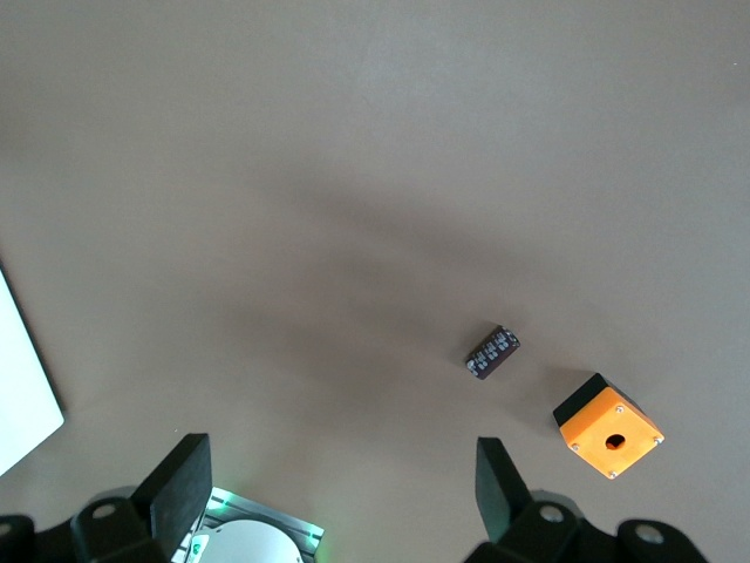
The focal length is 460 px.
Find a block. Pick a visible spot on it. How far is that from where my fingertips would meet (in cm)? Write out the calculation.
Where the fingertips would meet: at (348, 448), depth ≈ 16.4 cm
Block: at (602, 425), depth ≈ 48.8 cm
Ahead = object depth − fingertip depth = 48.8 − 16.4 = 32.4 cm
Right of the fingertips ≈ 25.5 cm
Down from the fingertips ≈ 9.4 cm
Straight-line distance = √(ahead² + right² + down²) = √(32.4² + 25.5² + 9.4²) = 42.3 cm
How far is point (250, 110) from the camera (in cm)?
47.3
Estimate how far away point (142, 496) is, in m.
0.114
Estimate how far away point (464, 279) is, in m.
0.513
